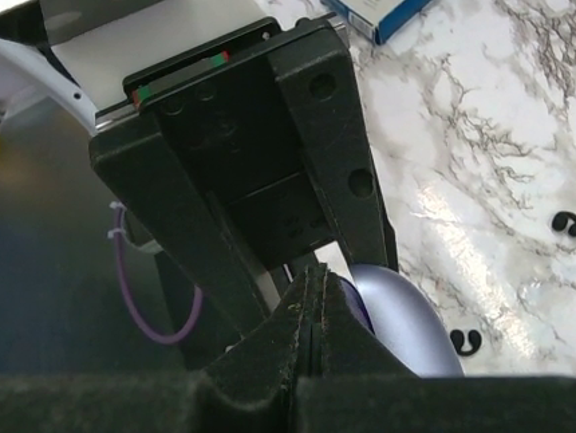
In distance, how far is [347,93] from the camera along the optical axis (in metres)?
0.146

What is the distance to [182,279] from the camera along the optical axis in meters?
0.550

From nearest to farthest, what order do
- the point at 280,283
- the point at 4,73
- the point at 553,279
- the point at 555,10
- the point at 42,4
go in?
the point at 42,4
the point at 280,283
the point at 553,279
the point at 555,10
the point at 4,73

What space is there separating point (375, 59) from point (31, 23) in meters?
0.501

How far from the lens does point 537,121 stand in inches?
19.29

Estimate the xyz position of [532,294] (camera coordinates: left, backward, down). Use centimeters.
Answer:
(-20.9, -43.2, 6.7)

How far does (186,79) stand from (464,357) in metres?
0.368

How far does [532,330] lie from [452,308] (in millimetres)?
68

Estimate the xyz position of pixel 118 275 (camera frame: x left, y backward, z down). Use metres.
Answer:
(0.178, -0.578, 0.063)

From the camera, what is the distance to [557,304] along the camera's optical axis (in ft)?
1.384

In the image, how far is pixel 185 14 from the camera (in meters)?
0.150

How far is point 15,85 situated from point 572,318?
0.734m

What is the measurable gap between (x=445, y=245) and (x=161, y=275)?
0.291 metres

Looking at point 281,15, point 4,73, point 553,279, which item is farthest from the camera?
point 4,73

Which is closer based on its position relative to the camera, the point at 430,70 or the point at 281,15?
the point at 430,70

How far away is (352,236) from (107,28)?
0.310 ft

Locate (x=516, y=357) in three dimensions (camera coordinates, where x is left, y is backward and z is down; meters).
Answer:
(-0.189, -0.417, 0.116)

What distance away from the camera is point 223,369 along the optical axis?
0.083 metres

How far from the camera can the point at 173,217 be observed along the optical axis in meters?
0.156

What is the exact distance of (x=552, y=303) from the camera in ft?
1.389

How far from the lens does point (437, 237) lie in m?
0.480

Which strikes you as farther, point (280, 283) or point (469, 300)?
point (469, 300)

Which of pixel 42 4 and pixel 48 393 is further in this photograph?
pixel 42 4
